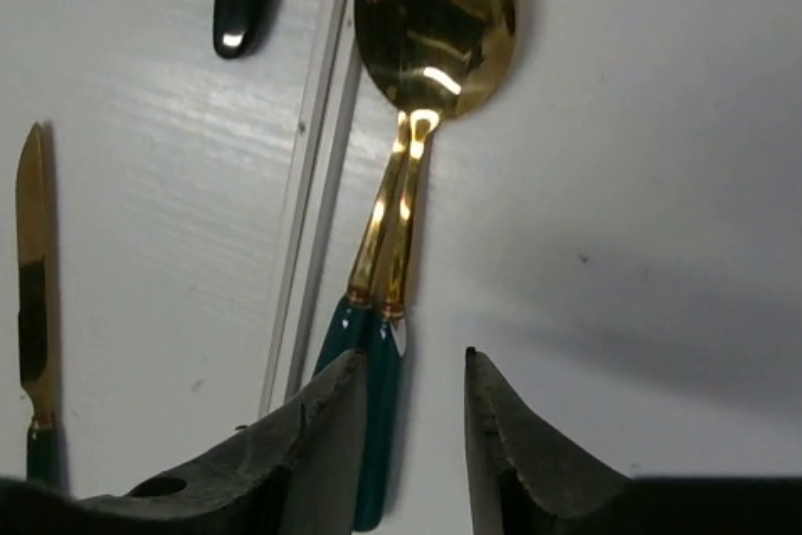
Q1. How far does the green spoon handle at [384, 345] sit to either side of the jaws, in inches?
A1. left 0.4 in

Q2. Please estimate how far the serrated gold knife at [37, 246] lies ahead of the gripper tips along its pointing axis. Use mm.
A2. about 66 mm

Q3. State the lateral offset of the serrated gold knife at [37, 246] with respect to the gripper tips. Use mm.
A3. left 128 mm

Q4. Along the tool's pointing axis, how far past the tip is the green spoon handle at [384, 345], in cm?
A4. about 3.0 cm

